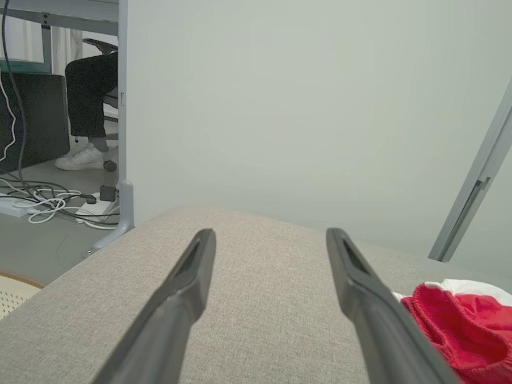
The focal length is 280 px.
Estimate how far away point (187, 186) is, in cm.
80.7
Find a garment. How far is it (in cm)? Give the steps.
Pixel: (91, 72)
Edge pixels: (91, 57), (91, 141)
Apparent size = 141 - 57 = 84 px
True size ≈ 46.0 cm
Distance from the camera = focal length · true size / apparent size = 280 · 46.0 / 84 = 153.3 cm
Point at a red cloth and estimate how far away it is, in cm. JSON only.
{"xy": [490, 337], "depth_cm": 22.1}
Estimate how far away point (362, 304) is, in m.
0.072
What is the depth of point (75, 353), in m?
0.219
